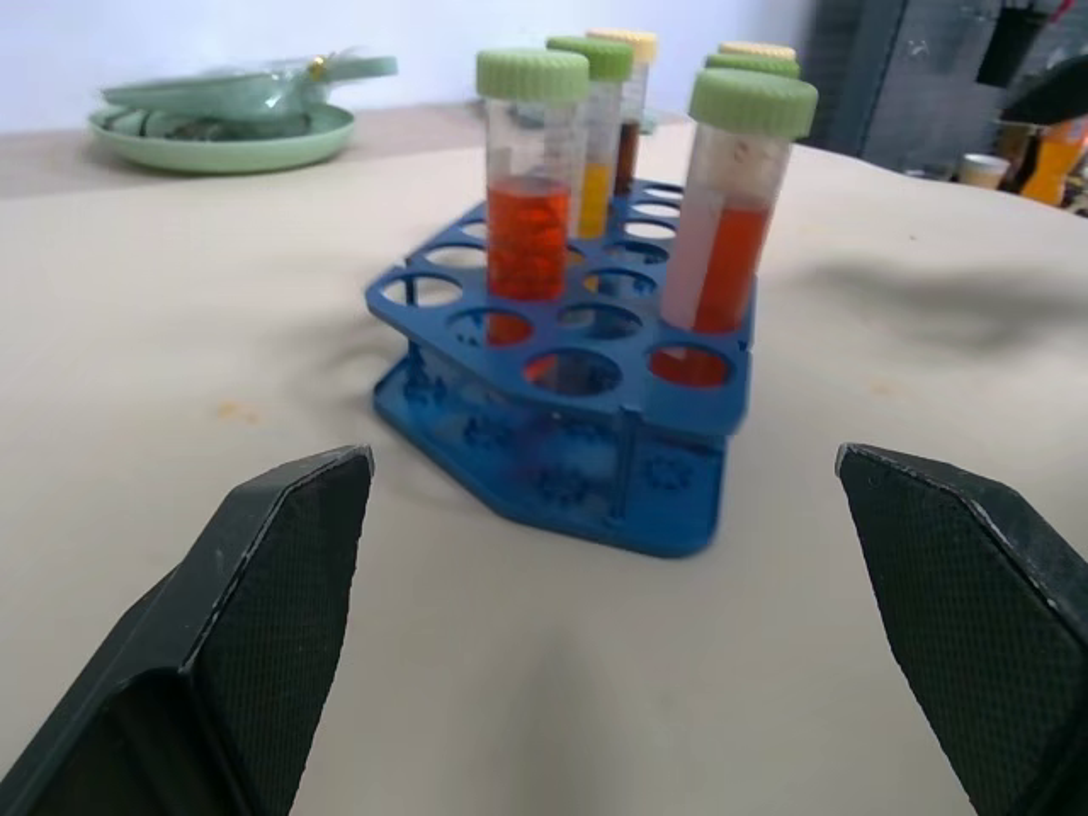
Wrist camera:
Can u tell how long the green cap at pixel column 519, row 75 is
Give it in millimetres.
33
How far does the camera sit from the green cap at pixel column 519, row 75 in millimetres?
195
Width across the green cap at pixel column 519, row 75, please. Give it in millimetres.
15
